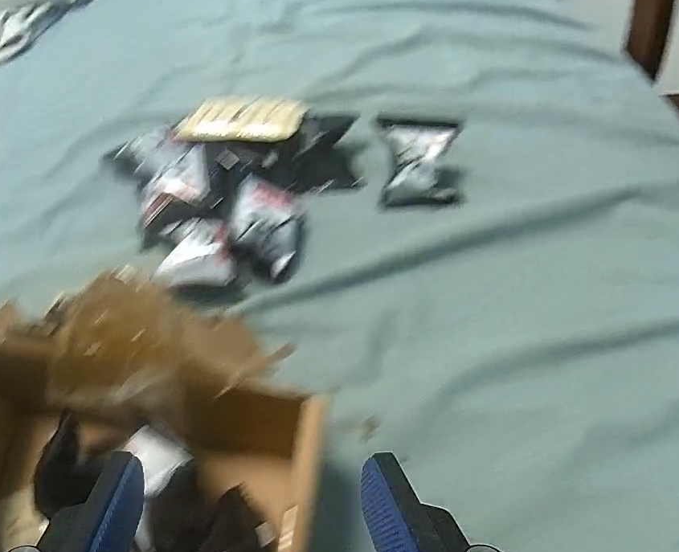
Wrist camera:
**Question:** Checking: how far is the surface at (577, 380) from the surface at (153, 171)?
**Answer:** Approx. 0.279 m

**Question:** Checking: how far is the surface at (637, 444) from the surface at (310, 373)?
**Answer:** Approx. 0.178 m

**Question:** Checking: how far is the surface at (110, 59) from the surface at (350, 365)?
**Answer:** Approx. 0.424 m

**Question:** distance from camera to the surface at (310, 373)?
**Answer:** Approx. 0.245 m

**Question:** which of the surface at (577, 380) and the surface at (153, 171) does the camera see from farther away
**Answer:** The surface at (153, 171)

